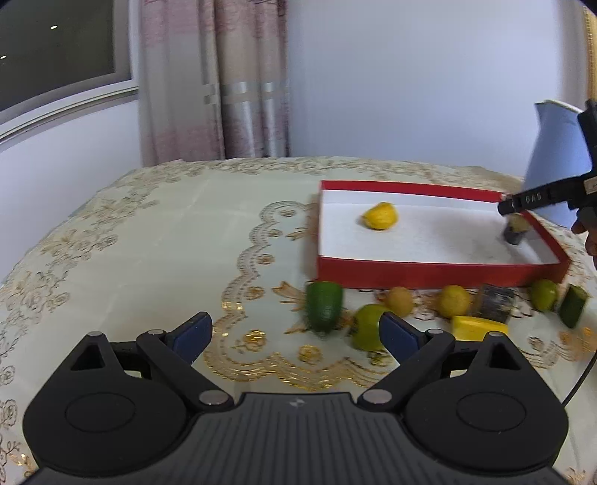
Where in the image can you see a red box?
(440, 271)

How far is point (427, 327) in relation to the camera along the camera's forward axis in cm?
21.0

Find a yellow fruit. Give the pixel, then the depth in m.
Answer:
(381, 215), 0.318 m

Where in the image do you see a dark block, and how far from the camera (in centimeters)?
(494, 302), 18.9 centimeters

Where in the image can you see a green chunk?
[575, 310]

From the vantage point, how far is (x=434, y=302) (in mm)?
231

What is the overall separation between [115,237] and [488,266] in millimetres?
455

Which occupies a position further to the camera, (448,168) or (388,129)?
(388,129)

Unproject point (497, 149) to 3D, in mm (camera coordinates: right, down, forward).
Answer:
(818, -402, 870)

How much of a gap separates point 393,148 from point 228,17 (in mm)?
828

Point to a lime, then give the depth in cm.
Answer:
[368,325], 18.5 cm

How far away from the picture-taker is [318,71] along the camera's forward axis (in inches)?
41.33

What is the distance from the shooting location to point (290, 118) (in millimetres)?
1226

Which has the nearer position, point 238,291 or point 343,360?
point 343,360

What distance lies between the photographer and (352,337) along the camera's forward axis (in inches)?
8.08

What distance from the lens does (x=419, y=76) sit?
86.9cm

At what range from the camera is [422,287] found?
240 millimetres

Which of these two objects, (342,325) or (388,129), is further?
(388,129)

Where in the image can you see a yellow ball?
(453, 300)

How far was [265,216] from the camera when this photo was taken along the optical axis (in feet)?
1.22

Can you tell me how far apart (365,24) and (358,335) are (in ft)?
3.92

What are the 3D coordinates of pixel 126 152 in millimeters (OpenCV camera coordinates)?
(-561, -317, 759)
